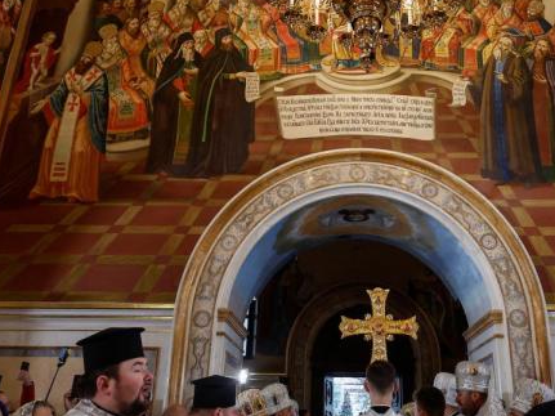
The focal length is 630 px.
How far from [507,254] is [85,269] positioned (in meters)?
5.25

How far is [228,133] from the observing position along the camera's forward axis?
8.76 meters

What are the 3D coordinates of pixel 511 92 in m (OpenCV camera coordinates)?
(3.24, -1.60, 8.40)

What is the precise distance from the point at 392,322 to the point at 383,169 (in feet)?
10.7

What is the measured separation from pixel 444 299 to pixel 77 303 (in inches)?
429

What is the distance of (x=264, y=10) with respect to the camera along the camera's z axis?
30.7 feet

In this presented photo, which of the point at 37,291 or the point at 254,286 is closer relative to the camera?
the point at 37,291

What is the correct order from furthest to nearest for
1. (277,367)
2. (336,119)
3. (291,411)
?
1. (277,367)
2. (336,119)
3. (291,411)

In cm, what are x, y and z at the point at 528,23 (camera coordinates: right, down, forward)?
(363, -266, 872)

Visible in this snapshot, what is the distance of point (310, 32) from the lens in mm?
6936

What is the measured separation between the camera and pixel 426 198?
8.23 meters

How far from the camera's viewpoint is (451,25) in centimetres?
889

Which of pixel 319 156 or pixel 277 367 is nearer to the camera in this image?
pixel 319 156

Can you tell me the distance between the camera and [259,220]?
8.29m

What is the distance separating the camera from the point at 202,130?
28.8 feet

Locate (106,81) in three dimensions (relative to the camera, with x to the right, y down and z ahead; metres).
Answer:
(-2.35, -1.77, 8.99)

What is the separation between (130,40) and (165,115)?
1.31m

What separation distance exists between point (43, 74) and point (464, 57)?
19.5 feet

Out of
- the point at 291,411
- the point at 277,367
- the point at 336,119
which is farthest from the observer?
the point at 277,367

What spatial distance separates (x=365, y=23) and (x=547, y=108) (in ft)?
11.4

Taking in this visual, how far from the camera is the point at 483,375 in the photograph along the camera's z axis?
22.3ft

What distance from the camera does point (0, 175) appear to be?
28.6 ft
